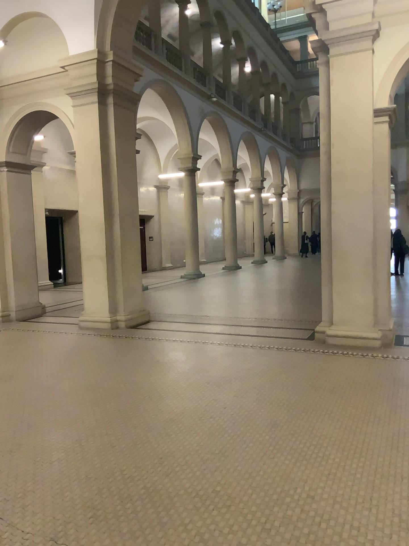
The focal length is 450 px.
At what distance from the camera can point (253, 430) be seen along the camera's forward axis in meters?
3.59

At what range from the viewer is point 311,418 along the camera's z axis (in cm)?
379

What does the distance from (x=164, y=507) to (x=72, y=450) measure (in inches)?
41.4

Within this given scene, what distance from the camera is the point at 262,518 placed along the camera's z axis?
2.49 metres

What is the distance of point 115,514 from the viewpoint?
8.45ft

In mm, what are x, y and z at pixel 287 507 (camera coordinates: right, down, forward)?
(479, 1370, 2572)

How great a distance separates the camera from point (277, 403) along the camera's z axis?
4145 mm

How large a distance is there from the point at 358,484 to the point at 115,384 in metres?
2.76

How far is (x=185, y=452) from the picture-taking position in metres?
3.27

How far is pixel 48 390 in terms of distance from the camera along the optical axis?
15.2 ft

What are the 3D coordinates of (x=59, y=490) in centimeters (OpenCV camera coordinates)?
(-90, 140, 283)

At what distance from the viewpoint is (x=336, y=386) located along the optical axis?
4504mm

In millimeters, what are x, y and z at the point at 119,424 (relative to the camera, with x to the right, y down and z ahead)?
(-708, 1319, 3787)

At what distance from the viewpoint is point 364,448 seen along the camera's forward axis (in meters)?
3.24
